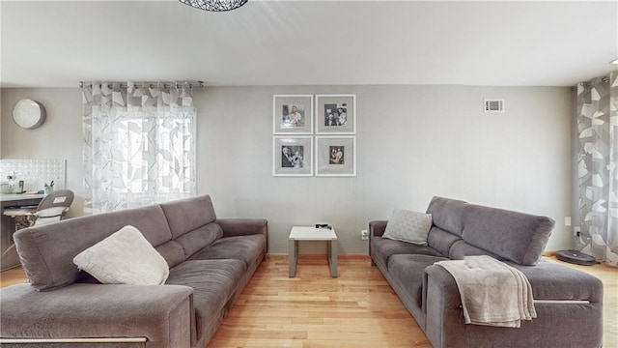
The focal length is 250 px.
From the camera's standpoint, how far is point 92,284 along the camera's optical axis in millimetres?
1439

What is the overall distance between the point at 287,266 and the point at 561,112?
14.7 ft

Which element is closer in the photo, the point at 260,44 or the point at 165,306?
the point at 165,306

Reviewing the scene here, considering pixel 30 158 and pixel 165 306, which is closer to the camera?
pixel 165 306

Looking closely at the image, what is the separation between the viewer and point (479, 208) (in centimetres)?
239

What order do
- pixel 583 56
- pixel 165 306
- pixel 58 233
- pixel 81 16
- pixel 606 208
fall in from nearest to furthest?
pixel 165 306 → pixel 58 233 → pixel 81 16 → pixel 583 56 → pixel 606 208

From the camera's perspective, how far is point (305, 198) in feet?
12.1

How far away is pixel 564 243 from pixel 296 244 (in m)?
3.87

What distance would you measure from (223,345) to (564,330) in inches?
86.1

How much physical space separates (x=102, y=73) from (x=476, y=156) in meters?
5.20

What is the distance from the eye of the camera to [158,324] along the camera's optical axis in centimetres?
116

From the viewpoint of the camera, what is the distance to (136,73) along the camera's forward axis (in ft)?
10.6

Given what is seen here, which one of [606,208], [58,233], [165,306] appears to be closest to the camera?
[165,306]

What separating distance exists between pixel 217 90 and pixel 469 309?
377cm

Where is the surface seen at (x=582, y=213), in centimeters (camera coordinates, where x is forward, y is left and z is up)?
(350, -382, -55)

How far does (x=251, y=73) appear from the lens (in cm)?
325

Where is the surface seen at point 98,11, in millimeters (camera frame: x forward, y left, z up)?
(1991, 1674, 1291)

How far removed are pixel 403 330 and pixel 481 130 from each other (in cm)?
307

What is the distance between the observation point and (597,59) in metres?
2.81

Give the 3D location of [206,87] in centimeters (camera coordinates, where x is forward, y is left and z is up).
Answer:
(369, 151, 127)

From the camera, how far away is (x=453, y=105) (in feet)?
12.0

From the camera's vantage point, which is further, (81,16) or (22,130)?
(22,130)

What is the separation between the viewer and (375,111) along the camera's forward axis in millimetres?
3664
